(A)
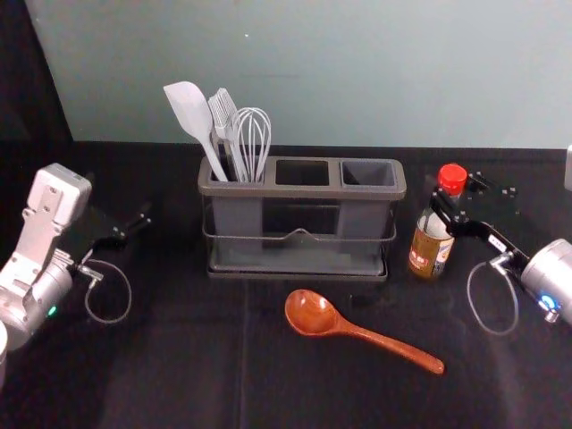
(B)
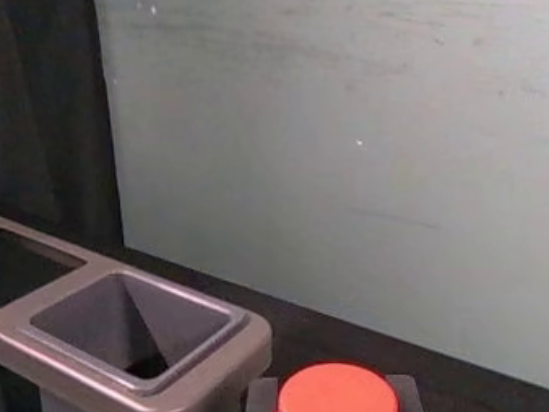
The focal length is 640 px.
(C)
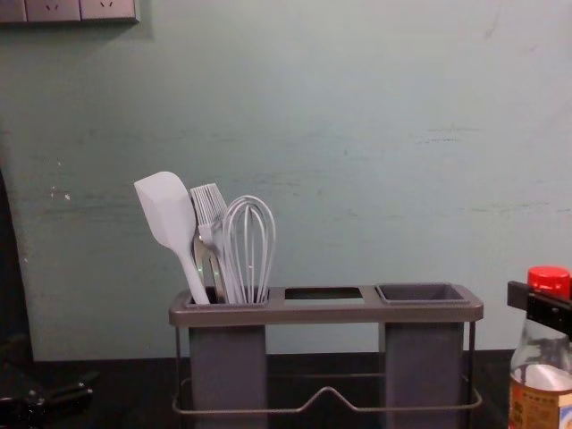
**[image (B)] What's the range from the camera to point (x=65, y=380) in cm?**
Maybe 20.3 centimetres.

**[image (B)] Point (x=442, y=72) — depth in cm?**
It's 70.1 centimetres away.

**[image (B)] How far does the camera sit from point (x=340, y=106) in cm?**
About 78.2 centimetres.

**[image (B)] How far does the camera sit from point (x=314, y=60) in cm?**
77.8 centimetres from the camera.

